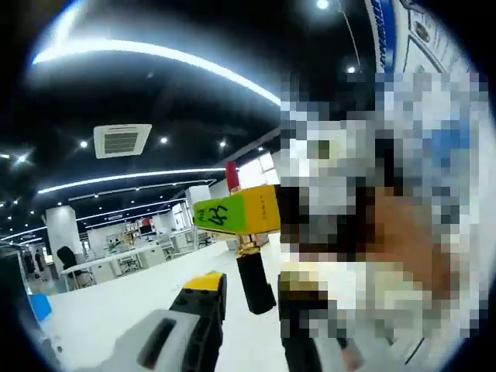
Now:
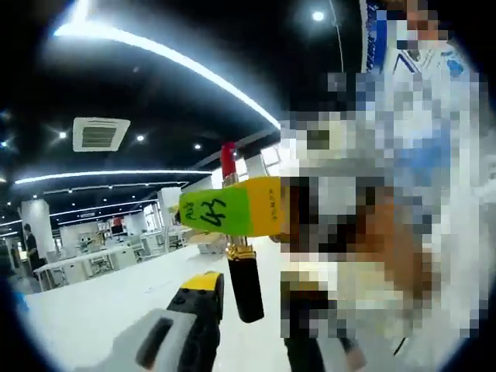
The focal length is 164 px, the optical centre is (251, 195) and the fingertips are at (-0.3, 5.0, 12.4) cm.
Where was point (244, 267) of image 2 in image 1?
[253, 264]
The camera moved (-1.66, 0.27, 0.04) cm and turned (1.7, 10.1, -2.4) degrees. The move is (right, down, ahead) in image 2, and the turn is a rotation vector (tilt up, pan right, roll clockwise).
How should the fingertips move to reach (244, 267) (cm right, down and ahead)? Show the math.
Match in image 1: (253, 264)
Lens distortion: small
With the camera's turn undone = (253, 264) rotated by (-1.7, -10.1, 2.4) degrees = (221, 270)
Shift in x = 221 - 244 = -23 px
Pixels from centre = 221 - 251 = -30 px
Depth = (focal length * move right - pixels from centre * move ahead) / shift = (164 * (-1.66) - (-30) * 0.04) / (-23) = (-272.24 - (-1.2)) / (-23) = -271.04 / (-23) = 11.8 cm
Right of the camera ~ -0.5 cm
Down from the camera ~ 5.6 cm
Offset = (right, down, depth) - fingertips = (-0.5, 5.6, 11.8) - (-0.3, 5.0, 12.4) = (-0.2, 0.6, -0.6) cm
Would closing now pinch that exact spot? yes
